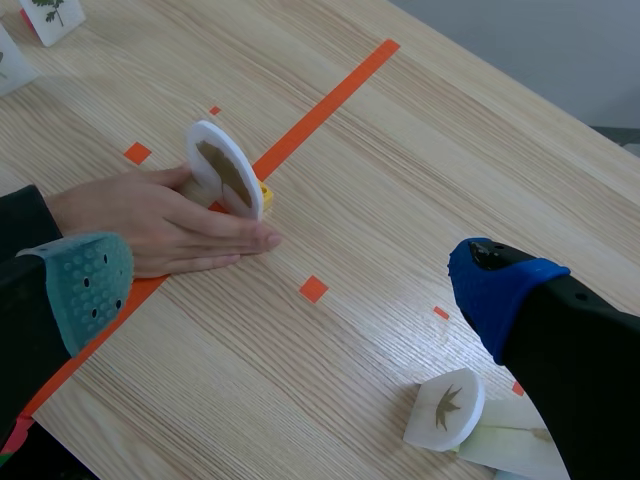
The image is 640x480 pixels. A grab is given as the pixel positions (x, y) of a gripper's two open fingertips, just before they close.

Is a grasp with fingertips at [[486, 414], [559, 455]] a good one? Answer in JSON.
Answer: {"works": false, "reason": "misses"}

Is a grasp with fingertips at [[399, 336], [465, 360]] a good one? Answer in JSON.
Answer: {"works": false, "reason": "slips"}

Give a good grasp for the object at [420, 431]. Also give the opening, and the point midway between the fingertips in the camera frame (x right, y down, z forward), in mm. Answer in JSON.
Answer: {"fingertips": [[428, 377], [475, 447]], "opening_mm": 55, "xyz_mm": [89, 124, 276]}

